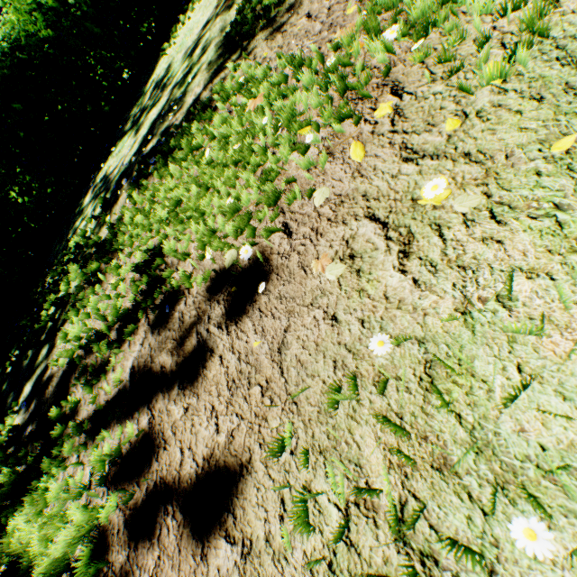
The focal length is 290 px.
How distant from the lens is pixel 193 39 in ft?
15.4

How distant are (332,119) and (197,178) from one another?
144cm

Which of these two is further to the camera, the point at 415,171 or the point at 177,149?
the point at 177,149

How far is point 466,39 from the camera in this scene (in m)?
1.28

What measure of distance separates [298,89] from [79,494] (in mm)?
3149

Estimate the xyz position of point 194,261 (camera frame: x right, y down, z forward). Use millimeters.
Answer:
(-701, -205, 2146)

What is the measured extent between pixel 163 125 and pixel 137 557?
172 inches

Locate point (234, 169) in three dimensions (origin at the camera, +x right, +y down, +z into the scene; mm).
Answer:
(-409, -911, 2201)

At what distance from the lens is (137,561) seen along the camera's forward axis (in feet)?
4.85

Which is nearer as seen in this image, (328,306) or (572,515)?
(572,515)

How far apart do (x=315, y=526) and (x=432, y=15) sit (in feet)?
7.23

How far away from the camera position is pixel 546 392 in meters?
0.75

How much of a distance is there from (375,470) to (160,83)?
251 inches

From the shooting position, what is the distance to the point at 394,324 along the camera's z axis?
1031mm

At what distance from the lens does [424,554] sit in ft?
2.58

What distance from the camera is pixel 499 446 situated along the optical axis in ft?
2.50

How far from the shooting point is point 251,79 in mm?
2492

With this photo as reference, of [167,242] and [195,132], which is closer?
[167,242]

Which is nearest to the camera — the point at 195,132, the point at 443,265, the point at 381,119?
the point at 443,265

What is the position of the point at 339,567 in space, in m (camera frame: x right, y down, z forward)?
(0.16, 0.88, 0.91)

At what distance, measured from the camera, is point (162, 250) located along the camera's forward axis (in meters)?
2.50

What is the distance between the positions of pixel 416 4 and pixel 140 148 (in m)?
4.01

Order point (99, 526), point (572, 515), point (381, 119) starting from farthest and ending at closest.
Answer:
point (99, 526) > point (381, 119) > point (572, 515)
